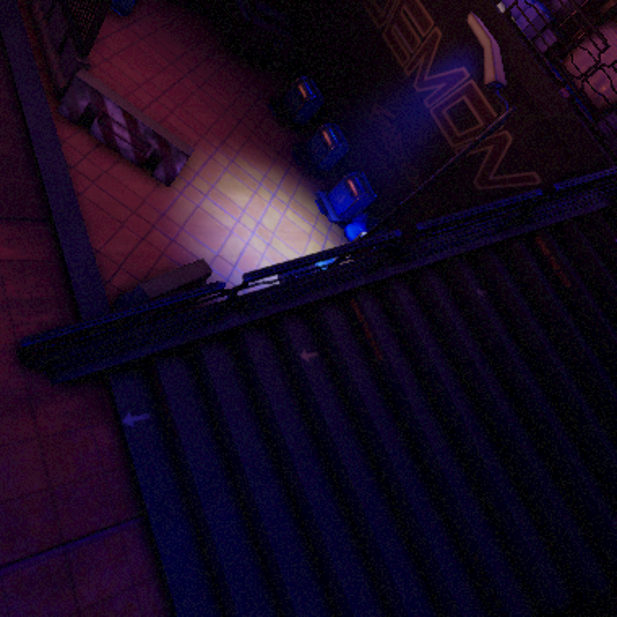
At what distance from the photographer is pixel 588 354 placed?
9.33 m

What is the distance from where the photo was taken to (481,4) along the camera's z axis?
12731mm

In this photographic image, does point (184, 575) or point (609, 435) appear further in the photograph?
point (609, 435)

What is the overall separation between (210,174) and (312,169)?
3.78m

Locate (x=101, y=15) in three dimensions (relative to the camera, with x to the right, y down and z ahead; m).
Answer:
(-3.65, -5.19, 9.13)

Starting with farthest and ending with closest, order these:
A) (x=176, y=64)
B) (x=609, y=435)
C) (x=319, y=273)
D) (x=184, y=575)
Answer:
1. (x=176, y=64)
2. (x=609, y=435)
3. (x=319, y=273)
4. (x=184, y=575)

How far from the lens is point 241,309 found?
8.20 m

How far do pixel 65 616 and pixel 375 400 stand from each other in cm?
503

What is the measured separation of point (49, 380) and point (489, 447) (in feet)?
22.5

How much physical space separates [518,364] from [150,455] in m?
6.26

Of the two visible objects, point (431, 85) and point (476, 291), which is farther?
point (431, 85)

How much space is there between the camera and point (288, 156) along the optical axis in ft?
47.9

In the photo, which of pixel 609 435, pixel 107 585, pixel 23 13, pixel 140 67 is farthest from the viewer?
pixel 140 67

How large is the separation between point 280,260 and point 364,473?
5581 mm

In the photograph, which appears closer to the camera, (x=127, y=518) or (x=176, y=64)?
(x=127, y=518)

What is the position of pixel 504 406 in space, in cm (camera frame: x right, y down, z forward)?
(331, 165, 875)

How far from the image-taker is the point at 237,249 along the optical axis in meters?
11.3

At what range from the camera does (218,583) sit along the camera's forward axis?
23.7ft

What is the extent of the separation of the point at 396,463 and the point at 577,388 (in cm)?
369

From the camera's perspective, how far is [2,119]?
9.25 meters

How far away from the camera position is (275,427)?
8.06m

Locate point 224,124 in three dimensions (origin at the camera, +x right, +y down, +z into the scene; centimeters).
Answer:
(-217, -481, 1346)

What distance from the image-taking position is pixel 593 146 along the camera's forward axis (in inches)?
440
